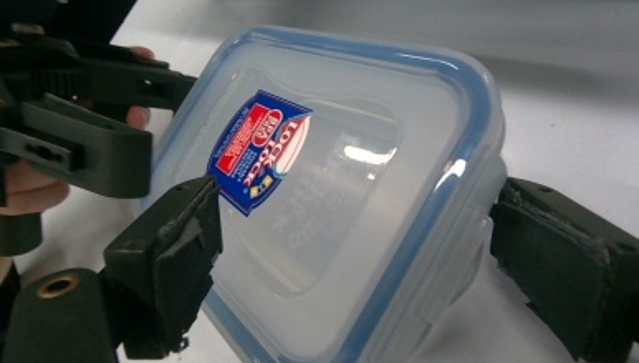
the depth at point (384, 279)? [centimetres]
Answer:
around 7.4cm
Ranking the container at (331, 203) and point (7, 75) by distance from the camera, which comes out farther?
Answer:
point (7, 75)
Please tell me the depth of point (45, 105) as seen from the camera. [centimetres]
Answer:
around 11.2cm
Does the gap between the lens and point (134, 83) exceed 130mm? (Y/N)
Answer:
Y
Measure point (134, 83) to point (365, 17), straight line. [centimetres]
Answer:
around 11.9cm
